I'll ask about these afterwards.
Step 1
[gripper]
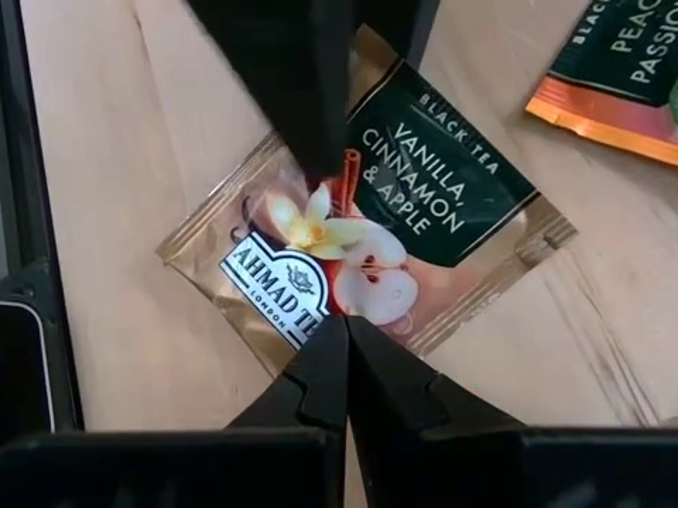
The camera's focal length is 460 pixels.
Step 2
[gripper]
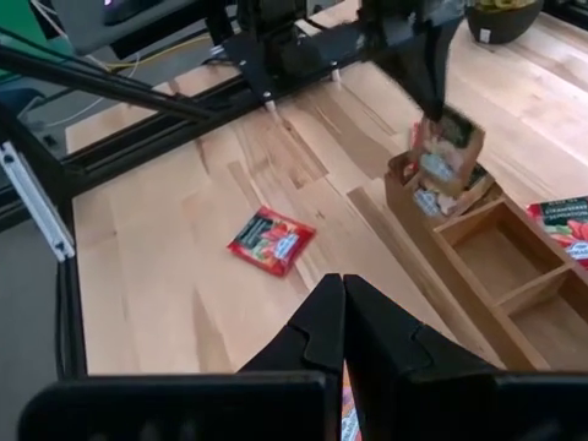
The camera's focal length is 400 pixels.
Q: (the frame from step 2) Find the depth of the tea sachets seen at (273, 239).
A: Approx. 432 mm
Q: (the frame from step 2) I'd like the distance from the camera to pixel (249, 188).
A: Approx. 495 mm
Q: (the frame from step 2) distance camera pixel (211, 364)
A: Approx. 368 mm
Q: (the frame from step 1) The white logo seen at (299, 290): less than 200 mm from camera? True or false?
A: True
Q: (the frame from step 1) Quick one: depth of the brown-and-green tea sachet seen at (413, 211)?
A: Approx. 90 mm
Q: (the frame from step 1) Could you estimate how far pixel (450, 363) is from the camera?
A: Approx. 84 mm
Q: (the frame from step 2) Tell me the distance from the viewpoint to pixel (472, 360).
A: Approx. 60 mm
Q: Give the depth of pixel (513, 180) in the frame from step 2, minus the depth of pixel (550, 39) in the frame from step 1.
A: 311 mm
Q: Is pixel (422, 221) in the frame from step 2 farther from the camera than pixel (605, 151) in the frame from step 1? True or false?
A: True
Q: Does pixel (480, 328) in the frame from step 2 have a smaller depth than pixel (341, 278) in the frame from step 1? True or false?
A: False
